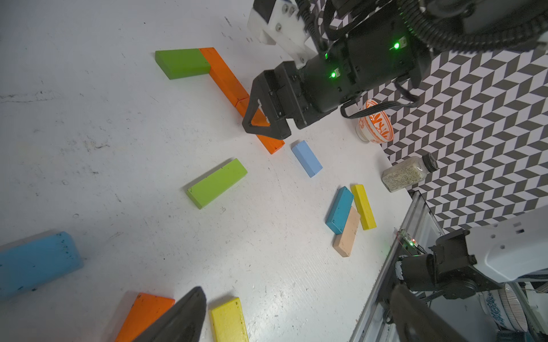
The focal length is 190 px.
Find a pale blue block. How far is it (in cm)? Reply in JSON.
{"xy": [301, 150], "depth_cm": 34.2}
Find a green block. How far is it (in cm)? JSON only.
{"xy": [223, 178], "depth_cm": 24.2}
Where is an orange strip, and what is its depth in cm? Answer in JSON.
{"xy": [151, 307], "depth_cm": 16.1}
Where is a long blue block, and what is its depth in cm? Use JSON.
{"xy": [335, 222], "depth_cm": 32.9}
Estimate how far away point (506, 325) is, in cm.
52.4
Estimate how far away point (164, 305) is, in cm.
16.6
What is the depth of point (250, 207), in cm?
25.9
